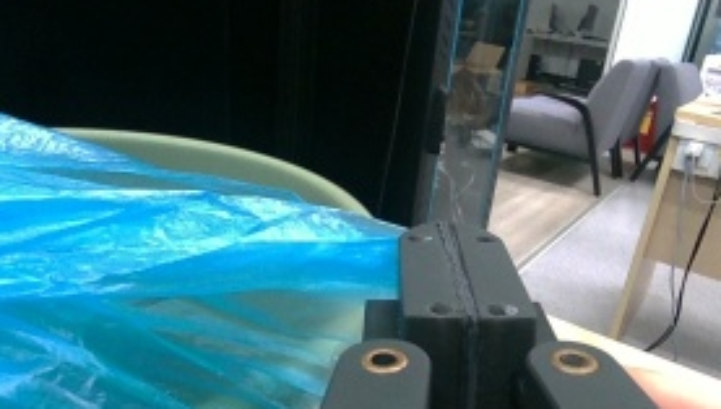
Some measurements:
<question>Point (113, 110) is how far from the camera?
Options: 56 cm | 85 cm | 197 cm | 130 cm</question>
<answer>130 cm</answer>
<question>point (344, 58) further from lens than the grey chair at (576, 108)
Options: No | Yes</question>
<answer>No</answer>
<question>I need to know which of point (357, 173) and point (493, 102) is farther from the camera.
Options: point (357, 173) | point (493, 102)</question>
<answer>point (493, 102)</answer>
